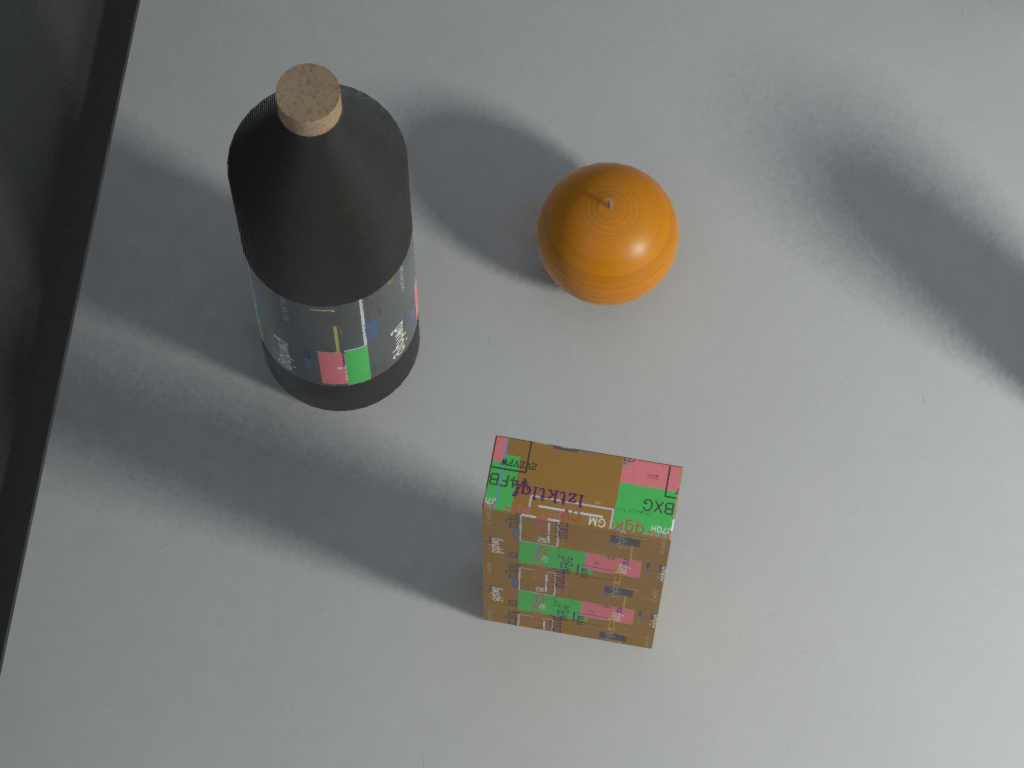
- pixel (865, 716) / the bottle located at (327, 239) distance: 0.40 meters.
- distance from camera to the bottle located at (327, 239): 1.44 meters.
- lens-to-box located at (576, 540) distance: 1.45 meters.
